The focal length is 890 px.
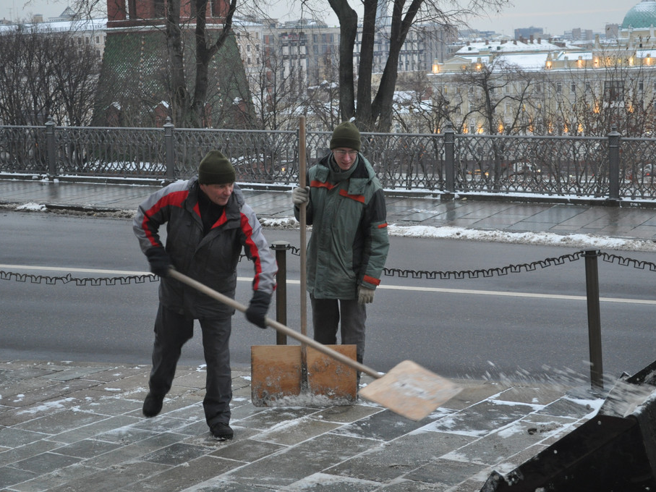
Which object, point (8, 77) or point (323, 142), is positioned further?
point (8, 77)

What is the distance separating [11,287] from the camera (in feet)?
33.9

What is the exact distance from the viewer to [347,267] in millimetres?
5870

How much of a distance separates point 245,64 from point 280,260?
45.7 m

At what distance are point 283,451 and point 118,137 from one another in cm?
1563

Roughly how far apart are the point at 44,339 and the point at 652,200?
1101cm

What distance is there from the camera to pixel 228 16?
27.3m

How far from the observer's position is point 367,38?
26.4m

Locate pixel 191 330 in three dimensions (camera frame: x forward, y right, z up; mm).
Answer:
(5526, -843, -520)

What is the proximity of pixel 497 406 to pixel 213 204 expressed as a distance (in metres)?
2.25

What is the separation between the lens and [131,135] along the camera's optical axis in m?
19.4

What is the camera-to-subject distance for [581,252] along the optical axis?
6451 mm

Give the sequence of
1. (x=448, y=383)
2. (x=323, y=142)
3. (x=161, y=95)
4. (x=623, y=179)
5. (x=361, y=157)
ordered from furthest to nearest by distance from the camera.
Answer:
(x=161, y=95) → (x=323, y=142) → (x=623, y=179) → (x=361, y=157) → (x=448, y=383)

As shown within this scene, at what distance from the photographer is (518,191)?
1664 cm

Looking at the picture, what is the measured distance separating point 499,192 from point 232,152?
5.69 metres

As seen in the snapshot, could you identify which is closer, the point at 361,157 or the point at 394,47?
the point at 361,157

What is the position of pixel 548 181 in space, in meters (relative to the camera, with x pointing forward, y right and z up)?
(16.30, 4.03, 1.18)

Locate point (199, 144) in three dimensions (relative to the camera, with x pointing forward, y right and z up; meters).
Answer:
(18.94, -2.72, 2.15)

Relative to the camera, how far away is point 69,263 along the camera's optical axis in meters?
11.5

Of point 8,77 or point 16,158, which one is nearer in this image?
point 16,158

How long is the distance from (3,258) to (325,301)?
23.6 feet

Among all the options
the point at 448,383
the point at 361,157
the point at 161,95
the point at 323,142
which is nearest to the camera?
the point at 448,383

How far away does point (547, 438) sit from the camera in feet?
16.6
